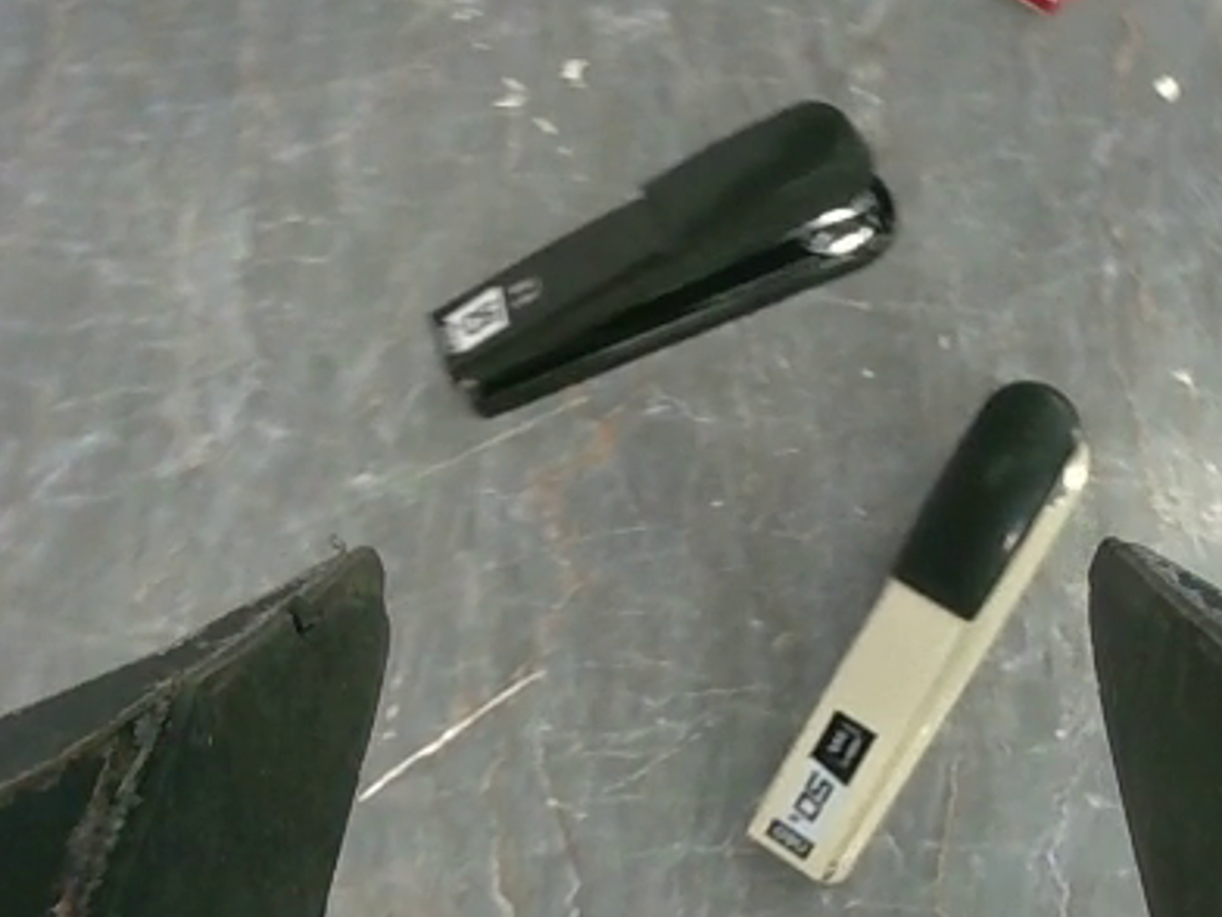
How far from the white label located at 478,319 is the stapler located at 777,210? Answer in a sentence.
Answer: The segment joining the stapler located at 777,210 and the white label located at 478,319 has a length of 9.9 centimetres.
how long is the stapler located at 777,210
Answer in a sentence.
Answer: The longest visible dimension of the stapler located at 777,210 is 14.3 centimetres.
